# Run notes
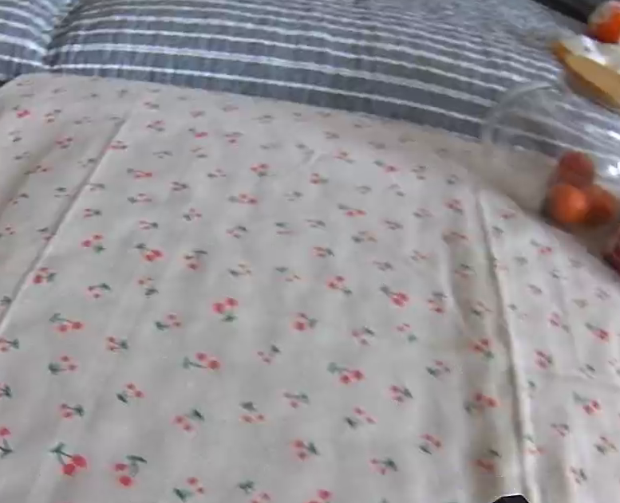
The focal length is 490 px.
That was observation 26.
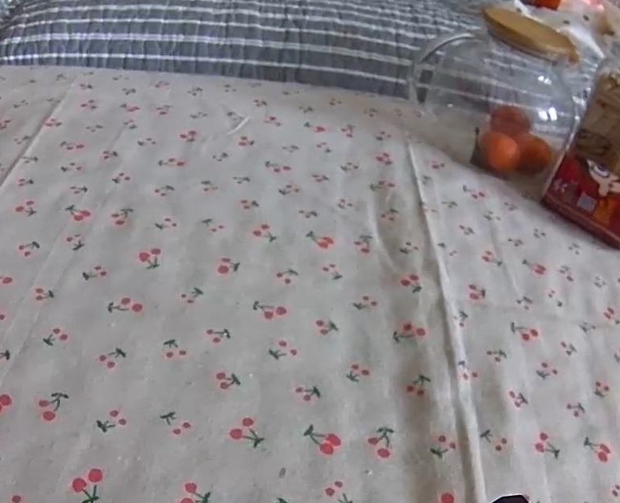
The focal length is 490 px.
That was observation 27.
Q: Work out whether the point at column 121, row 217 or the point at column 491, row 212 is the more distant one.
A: point at column 491, row 212
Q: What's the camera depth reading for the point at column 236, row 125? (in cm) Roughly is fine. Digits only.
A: 47
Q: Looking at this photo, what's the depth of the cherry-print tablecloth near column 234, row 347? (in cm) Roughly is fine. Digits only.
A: 29
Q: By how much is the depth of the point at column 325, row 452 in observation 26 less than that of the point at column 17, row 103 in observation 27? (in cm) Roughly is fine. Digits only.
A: 18
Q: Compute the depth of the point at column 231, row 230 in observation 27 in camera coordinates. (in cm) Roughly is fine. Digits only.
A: 37
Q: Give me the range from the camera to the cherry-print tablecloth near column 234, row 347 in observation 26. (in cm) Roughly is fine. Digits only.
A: 31
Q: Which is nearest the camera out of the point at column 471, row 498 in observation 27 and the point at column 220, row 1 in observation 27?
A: point at column 471, row 498 in observation 27
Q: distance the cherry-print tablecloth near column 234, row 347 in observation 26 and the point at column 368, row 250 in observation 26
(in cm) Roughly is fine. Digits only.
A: 13
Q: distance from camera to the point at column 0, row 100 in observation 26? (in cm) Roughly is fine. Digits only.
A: 46
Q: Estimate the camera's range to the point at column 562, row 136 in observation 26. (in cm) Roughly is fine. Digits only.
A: 45
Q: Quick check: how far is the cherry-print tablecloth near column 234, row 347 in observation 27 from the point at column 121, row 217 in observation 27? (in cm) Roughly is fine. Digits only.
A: 12
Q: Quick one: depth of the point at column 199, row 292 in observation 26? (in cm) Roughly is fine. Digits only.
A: 34
